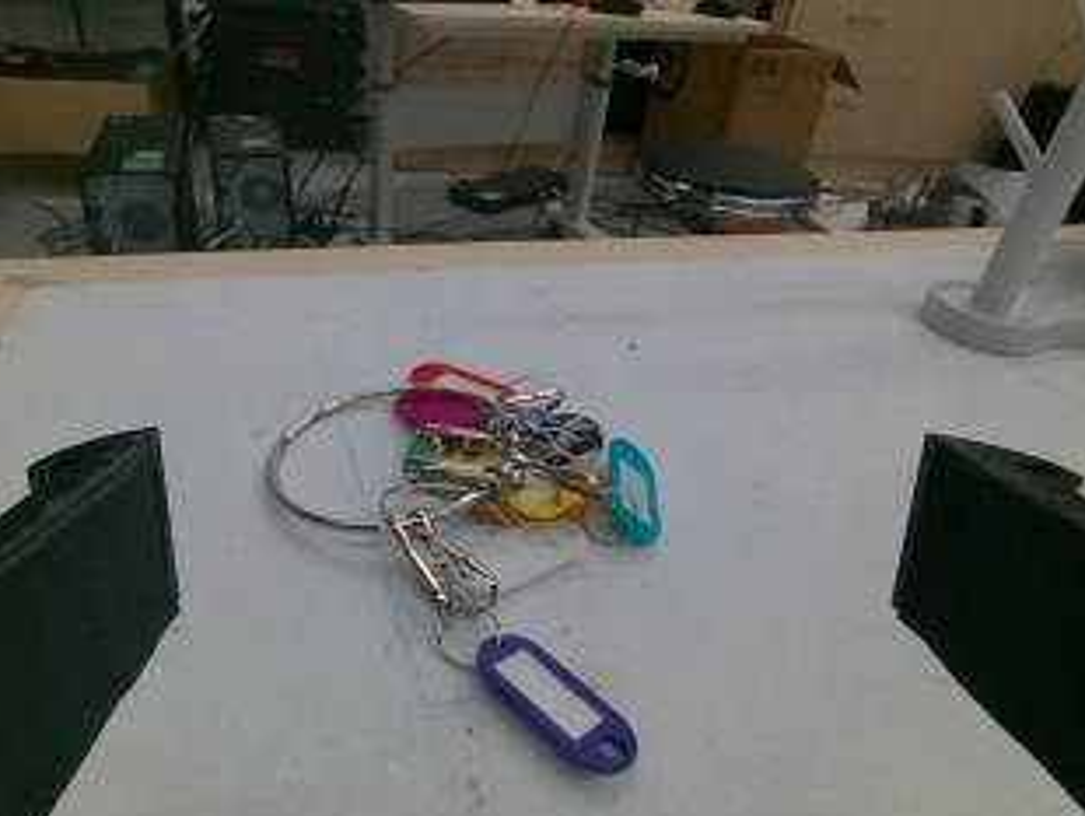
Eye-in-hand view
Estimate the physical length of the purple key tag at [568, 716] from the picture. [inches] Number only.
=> 1.9
